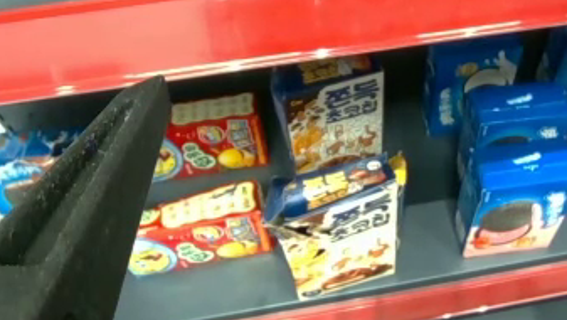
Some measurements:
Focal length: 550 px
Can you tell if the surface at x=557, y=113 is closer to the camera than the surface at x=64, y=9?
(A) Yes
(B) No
B
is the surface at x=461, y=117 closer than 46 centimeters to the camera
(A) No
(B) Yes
A
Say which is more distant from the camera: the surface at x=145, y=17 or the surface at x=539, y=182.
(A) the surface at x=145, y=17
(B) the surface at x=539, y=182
B
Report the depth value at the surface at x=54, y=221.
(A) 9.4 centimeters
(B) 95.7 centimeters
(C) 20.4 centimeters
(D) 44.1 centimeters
A
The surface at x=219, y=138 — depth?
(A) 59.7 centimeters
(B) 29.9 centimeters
A
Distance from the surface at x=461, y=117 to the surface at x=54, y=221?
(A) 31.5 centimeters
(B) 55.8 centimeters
B
